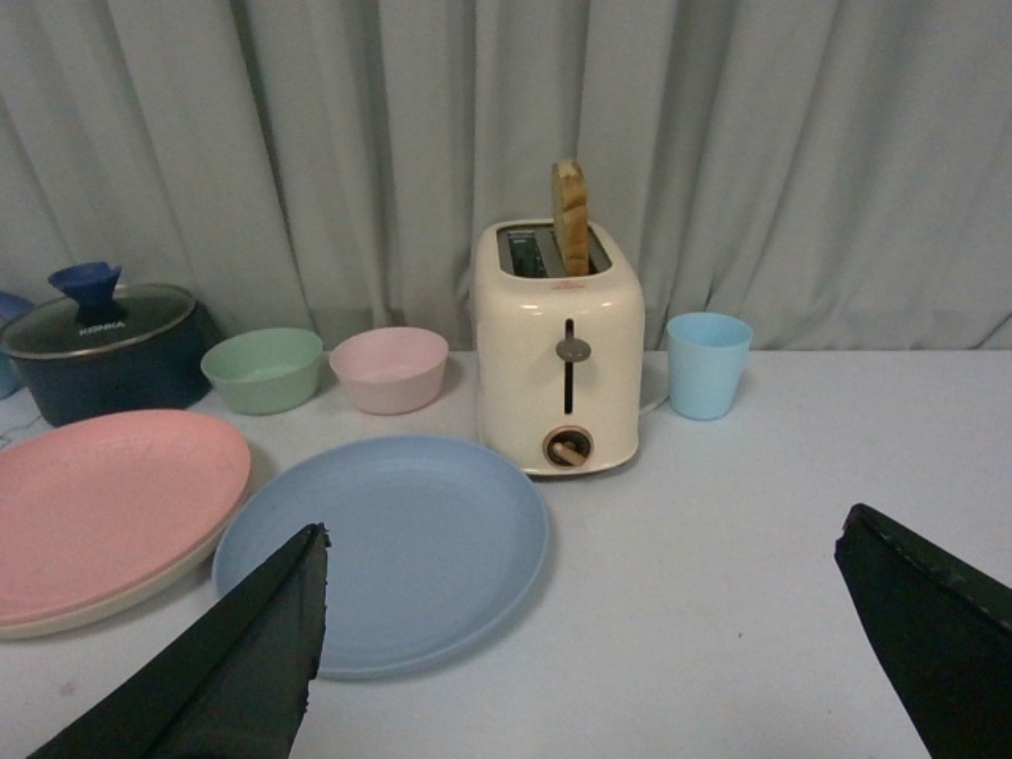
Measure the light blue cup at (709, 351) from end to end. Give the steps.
Physical size ~ 10.5 cm
Edge pixels: (709, 312), (709, 419)
Size in the image = 419 - 312 = 107 px
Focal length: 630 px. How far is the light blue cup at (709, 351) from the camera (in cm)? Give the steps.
Depth = focal length * physical size / size in the image = 630 * 10.5 / 107 = 61.8 cm
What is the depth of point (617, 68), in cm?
52.9
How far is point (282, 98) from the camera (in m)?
0.568
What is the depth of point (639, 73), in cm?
52.9
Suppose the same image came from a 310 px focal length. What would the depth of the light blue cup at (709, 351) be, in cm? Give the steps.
Depth = focal length * physical size / size in the image = 310 * 10.5 / 107 = 30.4 cm
